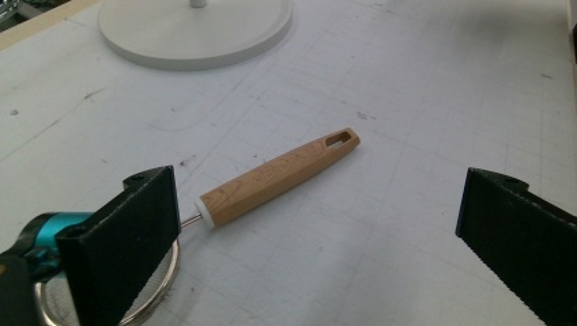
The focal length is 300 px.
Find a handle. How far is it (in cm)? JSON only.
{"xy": [278, 175], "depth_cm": 18.6}
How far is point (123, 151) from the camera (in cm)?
21.5
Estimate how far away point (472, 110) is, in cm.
25.5
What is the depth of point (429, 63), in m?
0.296
